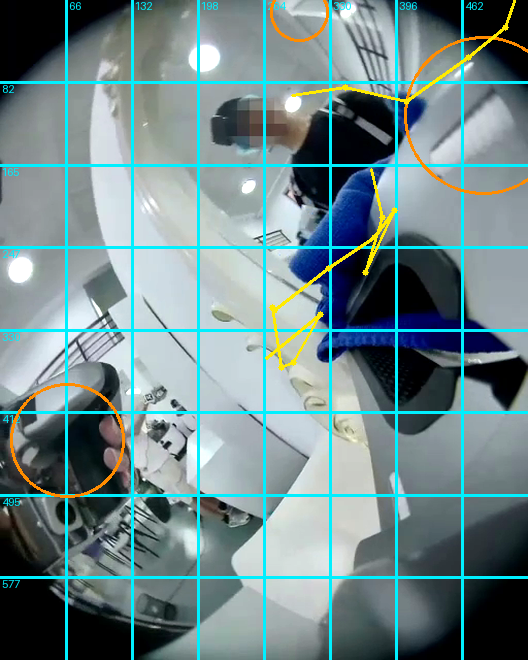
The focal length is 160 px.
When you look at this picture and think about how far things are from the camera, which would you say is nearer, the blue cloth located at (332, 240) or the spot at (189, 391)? the blue cloth located at (332, 240)
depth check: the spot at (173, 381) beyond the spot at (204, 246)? yes
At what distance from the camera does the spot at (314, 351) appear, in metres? 0.133 m
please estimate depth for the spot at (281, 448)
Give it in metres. 0.963 m
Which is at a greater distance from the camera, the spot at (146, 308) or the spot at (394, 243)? the spot at (146, 308)
